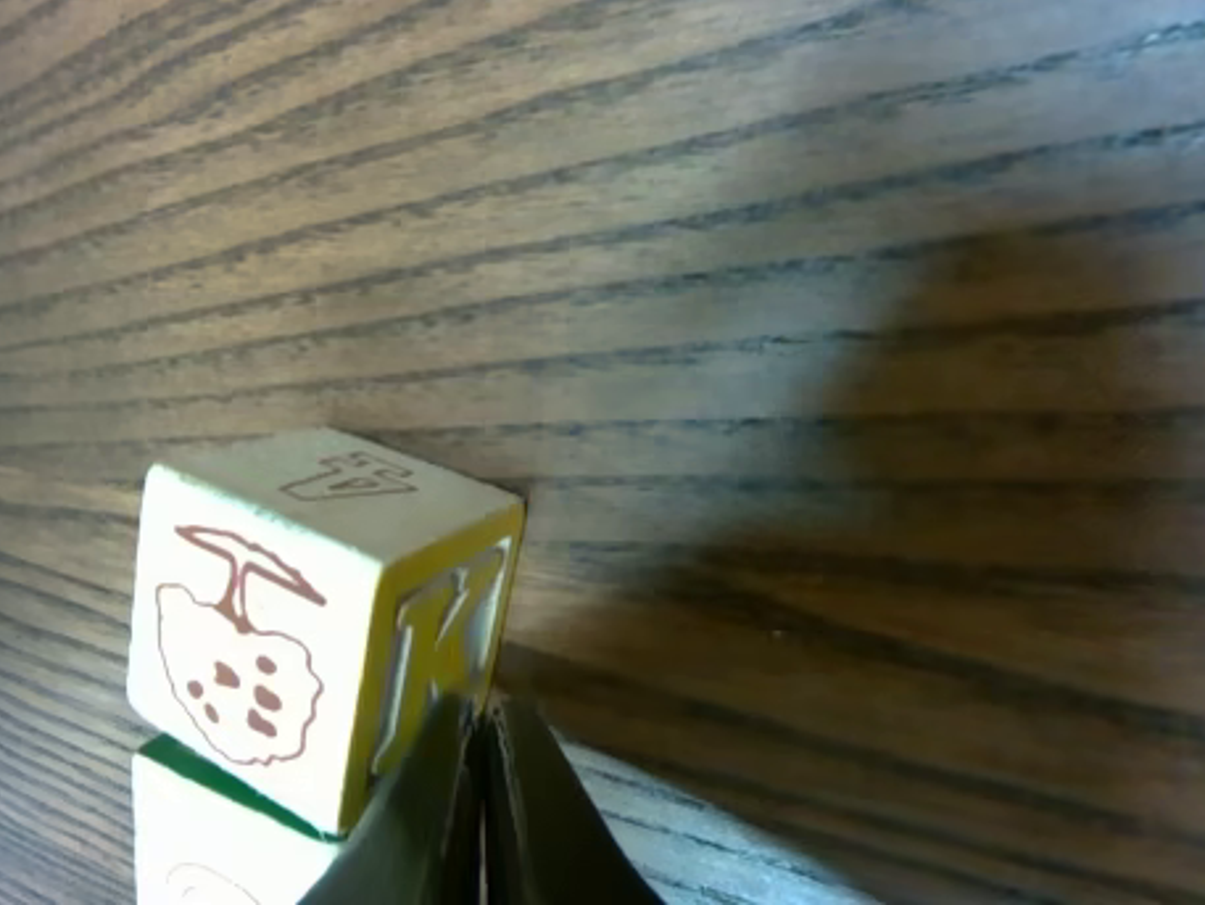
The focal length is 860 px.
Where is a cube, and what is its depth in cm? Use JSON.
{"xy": [330, 550], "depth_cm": 7.7}
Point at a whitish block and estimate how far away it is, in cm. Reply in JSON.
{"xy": [225, 850], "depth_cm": 8.9}
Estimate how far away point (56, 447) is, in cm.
14.4
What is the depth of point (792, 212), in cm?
8.1
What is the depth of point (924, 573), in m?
0.08
